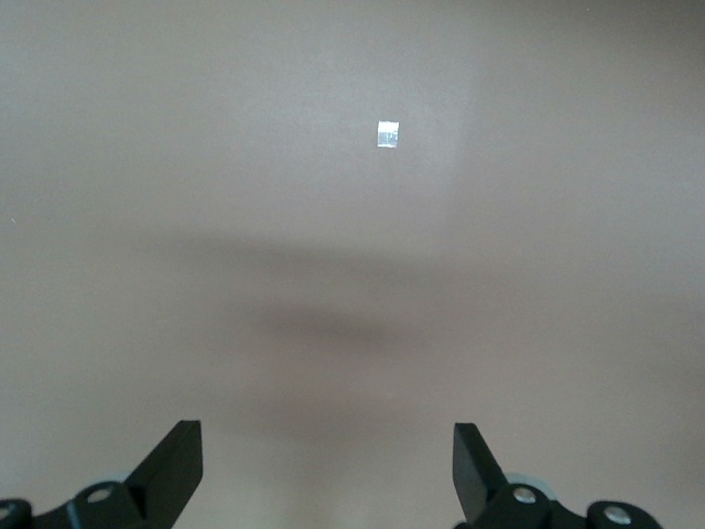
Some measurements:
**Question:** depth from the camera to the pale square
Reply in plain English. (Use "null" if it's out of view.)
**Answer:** About 52.0cm from the camera.

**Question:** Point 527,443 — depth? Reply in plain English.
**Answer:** That's 62.7cm.

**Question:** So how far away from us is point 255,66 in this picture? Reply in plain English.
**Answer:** Close to 49.8cm.

